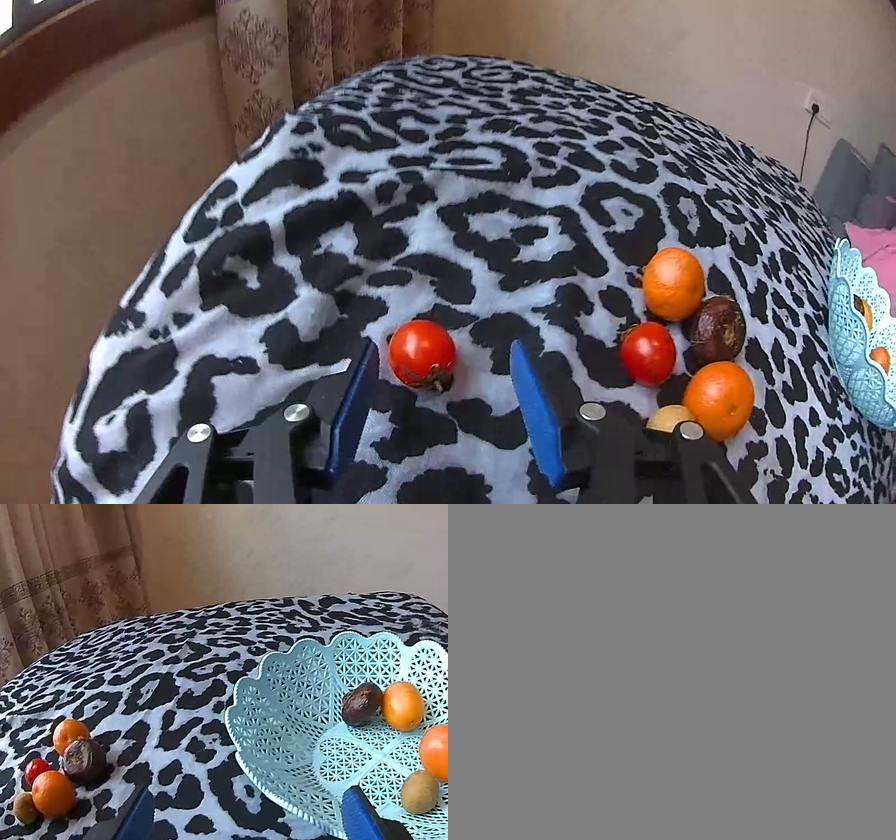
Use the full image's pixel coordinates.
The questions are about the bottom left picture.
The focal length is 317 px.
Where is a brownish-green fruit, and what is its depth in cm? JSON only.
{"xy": [420, 791], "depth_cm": 16.7}
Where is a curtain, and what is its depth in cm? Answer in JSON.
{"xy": [43, 553], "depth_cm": 75.6}
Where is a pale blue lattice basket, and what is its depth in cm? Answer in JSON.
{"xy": [280, 702], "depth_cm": 25.5}
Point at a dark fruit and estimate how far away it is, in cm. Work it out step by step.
Pixel: (362, 703)
Edges: (348, 691), (372, 715)
Apparent size = sqrt((372 - 348)**2 + (715 - 691)**2) = 34 px
Actual size ~ 2.6 cm
Distance from the camera = focal length * actual size / apparent size = 317 * 2.6 / 34 = 24.2 cm
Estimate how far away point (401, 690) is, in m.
0.232
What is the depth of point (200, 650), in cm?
42.5
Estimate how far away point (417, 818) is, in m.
0.170
